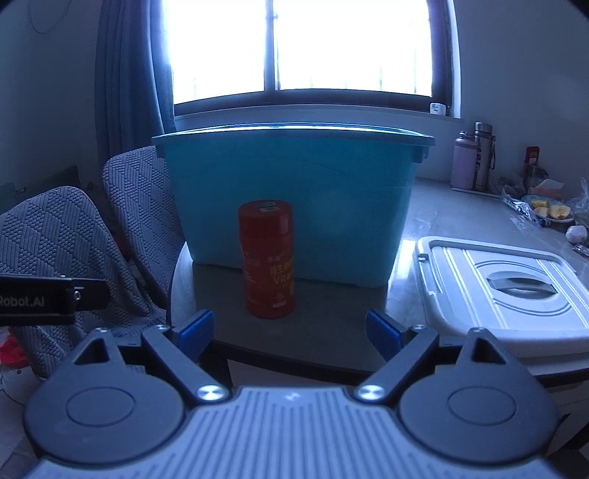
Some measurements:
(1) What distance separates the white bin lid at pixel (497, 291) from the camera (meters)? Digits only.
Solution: 0.272
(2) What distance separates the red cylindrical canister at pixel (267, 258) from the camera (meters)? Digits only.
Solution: 0.241
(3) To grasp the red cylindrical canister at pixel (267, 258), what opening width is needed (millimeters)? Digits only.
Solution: 47
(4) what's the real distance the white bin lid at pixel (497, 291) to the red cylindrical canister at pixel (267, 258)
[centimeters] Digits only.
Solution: 28.6
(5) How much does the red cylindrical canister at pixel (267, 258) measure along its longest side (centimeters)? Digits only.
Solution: 11.7
